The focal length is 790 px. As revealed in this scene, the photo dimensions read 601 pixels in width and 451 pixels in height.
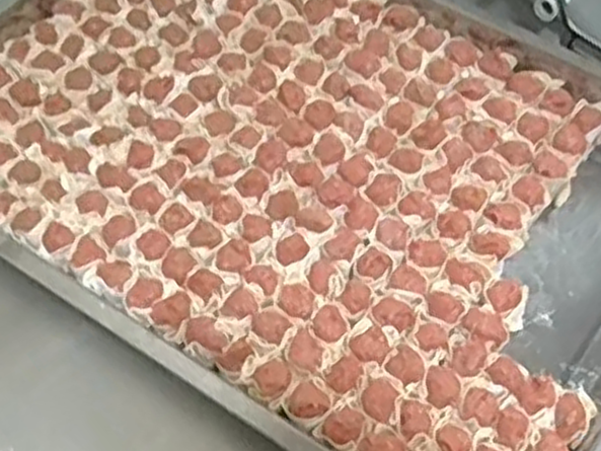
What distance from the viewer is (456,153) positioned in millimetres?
621

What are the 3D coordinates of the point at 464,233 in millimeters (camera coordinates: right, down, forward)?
(119, 7, 575)

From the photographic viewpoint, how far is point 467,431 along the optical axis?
19.44 inches

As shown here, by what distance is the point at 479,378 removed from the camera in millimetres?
513

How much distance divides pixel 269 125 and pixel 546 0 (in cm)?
30.9

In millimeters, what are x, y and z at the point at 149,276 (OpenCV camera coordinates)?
(-107, 37, 568)

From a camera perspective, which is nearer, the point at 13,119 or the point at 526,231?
the point at 526,231

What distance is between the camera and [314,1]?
2.302 feet

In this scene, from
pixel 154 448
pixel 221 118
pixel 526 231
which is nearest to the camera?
pixel 154 448

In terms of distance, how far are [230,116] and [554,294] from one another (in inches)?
11.23

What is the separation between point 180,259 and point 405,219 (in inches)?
6.52

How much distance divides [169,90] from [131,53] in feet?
0.179

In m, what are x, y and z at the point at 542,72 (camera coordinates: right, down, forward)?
(0.194, -0.120, 0.653)

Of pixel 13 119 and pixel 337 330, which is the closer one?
pixel 337 330

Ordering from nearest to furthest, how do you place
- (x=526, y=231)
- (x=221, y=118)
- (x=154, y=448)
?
(x=154, y=448), (x=526, y=231), (x=221, y=118)

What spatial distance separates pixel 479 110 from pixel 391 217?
122 millimetres

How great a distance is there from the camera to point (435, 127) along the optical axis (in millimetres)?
628

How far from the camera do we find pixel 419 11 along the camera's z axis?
691 millimetres

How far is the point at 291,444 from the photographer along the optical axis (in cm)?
47.9

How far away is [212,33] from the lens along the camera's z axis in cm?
69.3

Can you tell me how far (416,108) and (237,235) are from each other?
0.582ft

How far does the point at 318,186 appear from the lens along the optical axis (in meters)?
0.606
